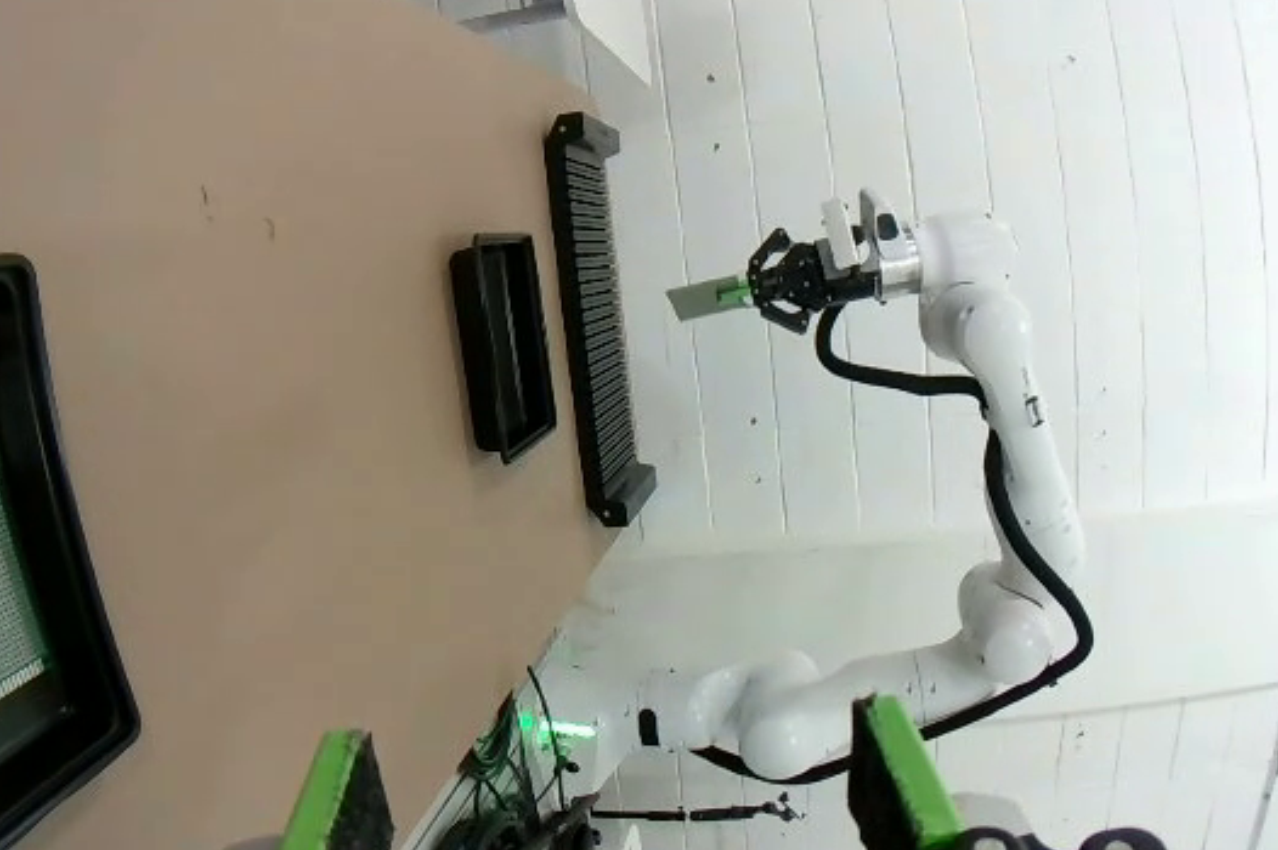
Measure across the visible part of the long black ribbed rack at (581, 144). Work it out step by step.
Physical span ≈ 47.9 cm
Opposite edges: (577, 112), (622, 525)
Apparent span = √((622 − 577)² + (525 − 112)²) = 415 px
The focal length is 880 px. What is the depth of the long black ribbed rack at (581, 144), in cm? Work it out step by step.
Depth = focal length × physical span / apparent span = 880 × 47.9 / 415 = 101.6 cm
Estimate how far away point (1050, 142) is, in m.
1.801
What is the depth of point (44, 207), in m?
0.290
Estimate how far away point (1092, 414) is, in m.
1.916
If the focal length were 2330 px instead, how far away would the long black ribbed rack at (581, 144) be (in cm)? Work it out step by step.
Depth = focal length × physical span / apparent span = 2330 × 47.9 / 415 = 268.9 cm
